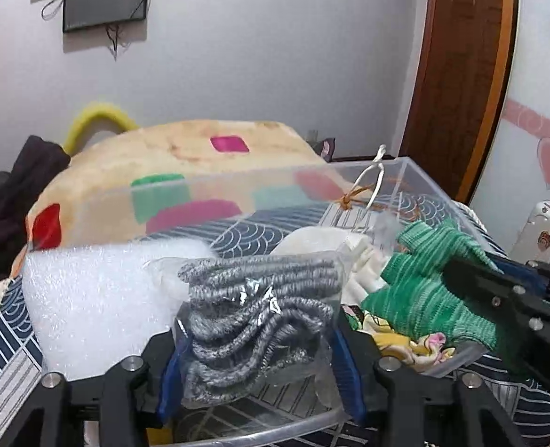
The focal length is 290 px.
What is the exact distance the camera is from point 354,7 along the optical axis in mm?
1401

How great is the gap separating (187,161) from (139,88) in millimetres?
935

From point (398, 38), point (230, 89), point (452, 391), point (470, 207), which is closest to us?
point (452, 391)

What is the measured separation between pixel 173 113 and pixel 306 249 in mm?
1415

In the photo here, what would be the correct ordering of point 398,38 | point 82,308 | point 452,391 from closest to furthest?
point 452,391, point 82,308, point 398,38

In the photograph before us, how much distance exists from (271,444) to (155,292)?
11.0 centimetres

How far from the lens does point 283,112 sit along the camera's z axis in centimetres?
165.5

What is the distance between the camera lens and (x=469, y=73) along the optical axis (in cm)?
141.1

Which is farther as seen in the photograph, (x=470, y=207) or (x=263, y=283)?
(x=470, y=207)

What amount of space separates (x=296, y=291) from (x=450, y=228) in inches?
4.15

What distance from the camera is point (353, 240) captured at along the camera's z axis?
200mm

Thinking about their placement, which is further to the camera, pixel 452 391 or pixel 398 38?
pixel 398 38

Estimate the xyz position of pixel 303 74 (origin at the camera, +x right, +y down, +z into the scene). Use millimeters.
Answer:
(177, -888, 1559)

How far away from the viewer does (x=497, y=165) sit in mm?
979

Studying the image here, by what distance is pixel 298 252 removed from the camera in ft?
0.62

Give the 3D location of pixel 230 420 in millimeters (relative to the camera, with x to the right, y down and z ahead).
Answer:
(-24, 113, 137)

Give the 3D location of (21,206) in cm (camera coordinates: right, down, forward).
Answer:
(-56.8, -4.5, 46.4)

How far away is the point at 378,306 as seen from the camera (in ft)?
0.50

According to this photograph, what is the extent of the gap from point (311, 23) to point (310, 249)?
1.69m

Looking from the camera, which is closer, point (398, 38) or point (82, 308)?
point (82, 308)

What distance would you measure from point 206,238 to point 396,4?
2.21 metres

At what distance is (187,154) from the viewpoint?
2.059 ft

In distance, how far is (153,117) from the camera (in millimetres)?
1311
